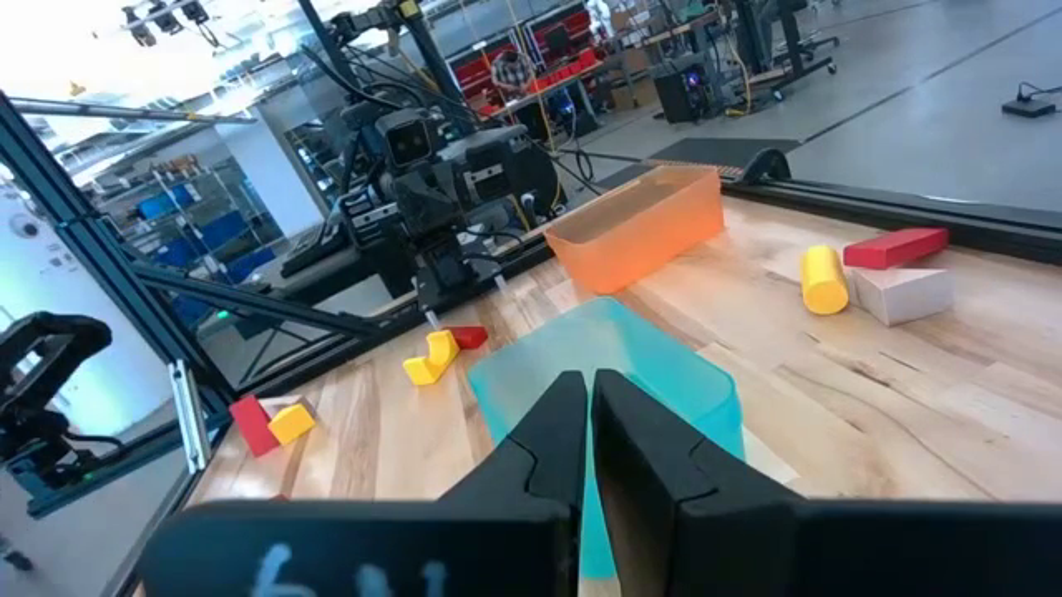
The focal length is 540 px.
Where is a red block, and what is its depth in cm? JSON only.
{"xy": [908, 242], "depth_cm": 38.1}
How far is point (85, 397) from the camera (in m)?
3.345
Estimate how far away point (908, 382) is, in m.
0.313
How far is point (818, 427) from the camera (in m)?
0.313
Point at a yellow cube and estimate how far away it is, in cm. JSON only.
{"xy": [292, 422], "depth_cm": 59.8}
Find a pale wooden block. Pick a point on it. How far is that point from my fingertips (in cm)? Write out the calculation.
Where the fingertips would meet: at (592, 392), depth ≈ 10.9 cm
Pale wooden block: at (905, 296), depth ≈ 35.0 cm
Ahead = object depth − fingertip depth = 35.0 − 10.9 = 24.1 cm
Right of the fingertips ≈ 23.0 cm
Down from the fingertips ≈ -2.2 cm
Total distance = √(ahead² + right² + down²) = √(24.1² + 23.0² + (-2.2)²) = 33.4 cm
